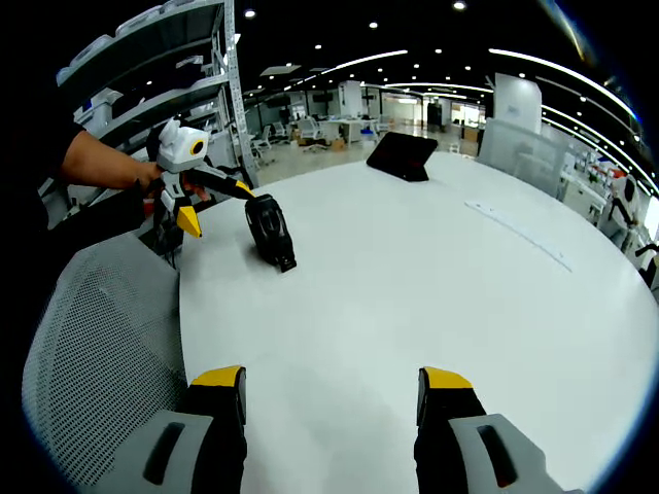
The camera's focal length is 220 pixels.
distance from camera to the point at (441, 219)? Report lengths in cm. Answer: The camera is 36.0 centimeters from the point at (441, 219).
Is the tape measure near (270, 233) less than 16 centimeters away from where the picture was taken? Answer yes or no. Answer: No
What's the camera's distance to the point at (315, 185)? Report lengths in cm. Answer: Somewhere near 54.5 centimeters.
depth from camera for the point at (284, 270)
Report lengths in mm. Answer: It's about 292 millimeters away.
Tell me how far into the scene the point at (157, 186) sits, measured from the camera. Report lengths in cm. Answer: The depth is 24.4 centimeters.
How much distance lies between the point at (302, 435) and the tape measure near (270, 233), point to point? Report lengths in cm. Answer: That's roughly 24.5 centimeters.
